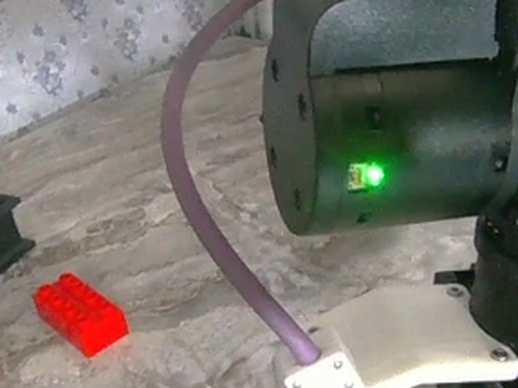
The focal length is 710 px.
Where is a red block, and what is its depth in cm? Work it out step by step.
Position in the image: (69, 305)
Opposite edges: (63, 334), (97, 292)
Size in the image = √((97 − 63)² + (334 − 292)²) = 54 px
Physical size ≈ 3.4 cm
Depth = focal length × physical size ÷ size in the image = 710 × 3.4 ÷ 54 = 44.7 cm
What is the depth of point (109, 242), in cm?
54.6
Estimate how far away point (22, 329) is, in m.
0.470
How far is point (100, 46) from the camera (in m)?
0.817
